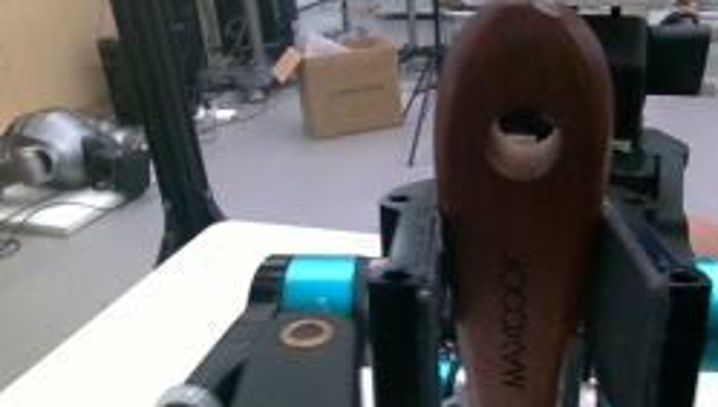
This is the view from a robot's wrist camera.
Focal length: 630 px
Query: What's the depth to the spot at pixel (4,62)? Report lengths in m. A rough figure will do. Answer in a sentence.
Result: I'd say 2.9 m.
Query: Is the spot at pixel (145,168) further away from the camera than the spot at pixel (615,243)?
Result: yes
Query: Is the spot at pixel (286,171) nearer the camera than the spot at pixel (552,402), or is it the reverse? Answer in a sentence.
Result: The spot at pixel (552,402) is closer.
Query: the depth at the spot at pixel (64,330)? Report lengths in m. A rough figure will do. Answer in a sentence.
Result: The camera is 1.7 m from the spot at pixel (64,330).
